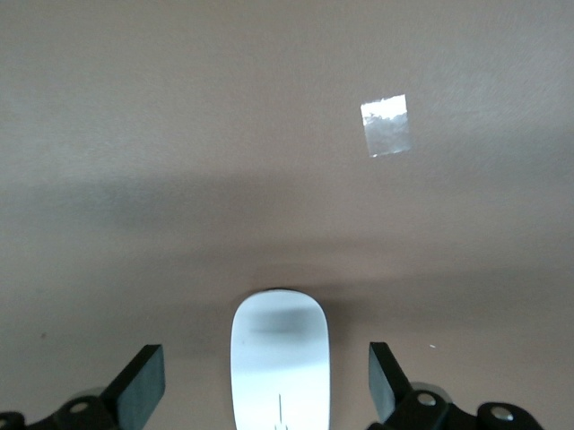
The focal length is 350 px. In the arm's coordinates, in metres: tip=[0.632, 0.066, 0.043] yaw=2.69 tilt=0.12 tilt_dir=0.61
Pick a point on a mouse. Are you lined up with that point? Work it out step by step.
Mouse: pixel (280, 358)
Spot straight below the gripper: (276, 310)
Error right in the image ~ 0.002 m
Error up in the image ~ -0.028 m
Image right, in the arm's axes = (cos(yaw), sin(yaw)) = (cos(2.69), sin(2.69)) = (-0.900, 0.436)
Image up, in the arm's axes = (-sin(yaw), cos(yaw)) = (-0.436, -0.900)
Move = error right * image right + error up * image up = 0.002 * (-0.900, 0.436) + (-0.028) * (-0.436, -0.900) = (0.010, 0.026) m
New position = tip + move = (0.632, 0.066) + (0.010, 0.026) = (0.642, 0.092) m
Length of the move = sqrt(0.010**2 + 0.026**2) = 0.028 m
Lined up (within 0.02 m)? 0.028 >= 0.02, so no
